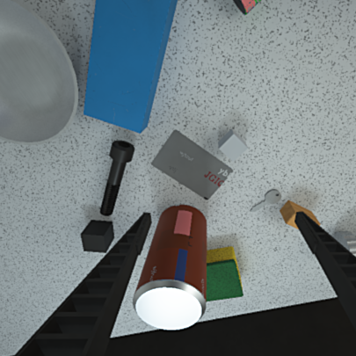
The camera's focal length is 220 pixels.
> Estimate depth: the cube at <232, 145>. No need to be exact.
~23 cm
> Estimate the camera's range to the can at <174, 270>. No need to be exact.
~20 cm
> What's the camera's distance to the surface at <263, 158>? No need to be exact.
~25 cm
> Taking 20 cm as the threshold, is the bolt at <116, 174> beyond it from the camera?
yep
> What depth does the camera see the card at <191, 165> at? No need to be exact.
~27 cm
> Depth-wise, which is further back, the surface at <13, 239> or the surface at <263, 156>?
the surface at <13, 239>
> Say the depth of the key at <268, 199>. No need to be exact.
~27 cm
